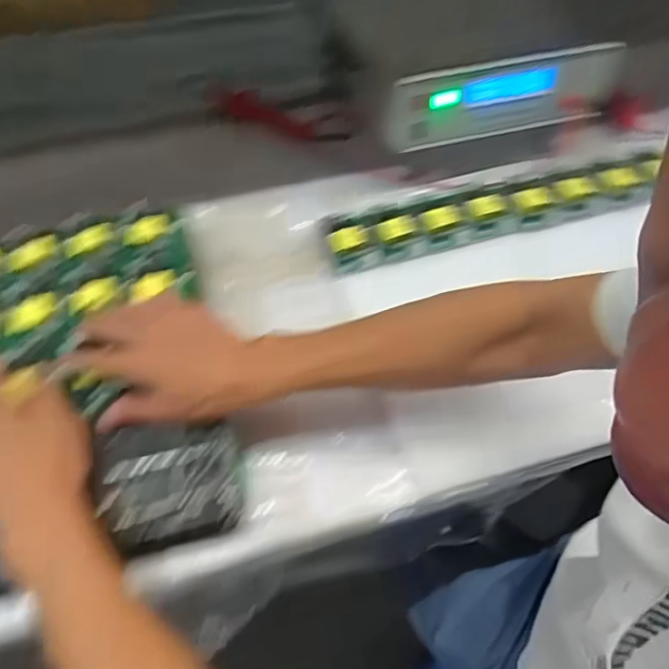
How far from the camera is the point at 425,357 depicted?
437mm

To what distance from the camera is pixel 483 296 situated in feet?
1.419

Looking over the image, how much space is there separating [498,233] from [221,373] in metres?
0.380

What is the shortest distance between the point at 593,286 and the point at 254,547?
340 mm

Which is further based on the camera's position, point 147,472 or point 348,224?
point 348,224

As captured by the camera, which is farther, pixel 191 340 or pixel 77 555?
pixel 191 340

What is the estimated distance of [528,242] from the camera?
2.145ft

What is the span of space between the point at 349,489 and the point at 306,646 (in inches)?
30.63

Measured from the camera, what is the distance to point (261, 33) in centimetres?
100.5

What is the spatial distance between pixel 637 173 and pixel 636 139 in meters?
0.092

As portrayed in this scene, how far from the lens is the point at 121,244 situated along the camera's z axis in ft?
1.938

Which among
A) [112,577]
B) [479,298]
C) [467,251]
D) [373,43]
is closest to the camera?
[112,577]

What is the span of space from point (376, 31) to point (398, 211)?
0.577m

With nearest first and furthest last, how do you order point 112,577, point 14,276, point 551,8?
point 112,577 → point 14,276 → point 551,8

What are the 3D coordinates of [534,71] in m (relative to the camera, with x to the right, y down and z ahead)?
(0.231, -0.304, 0.629)

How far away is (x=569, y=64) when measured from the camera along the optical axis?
635 mm

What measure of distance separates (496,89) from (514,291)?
1.099 ft

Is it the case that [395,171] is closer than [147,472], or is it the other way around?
[147,472]

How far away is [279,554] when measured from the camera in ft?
1.520

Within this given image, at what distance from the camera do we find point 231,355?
0.450 m

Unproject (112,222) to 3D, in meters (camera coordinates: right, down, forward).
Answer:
(-0.242, -0.122, 0.593)

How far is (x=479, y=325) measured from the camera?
0.425 metres

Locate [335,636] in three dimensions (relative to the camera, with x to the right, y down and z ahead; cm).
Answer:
(0.3, 61.5, 110.6)
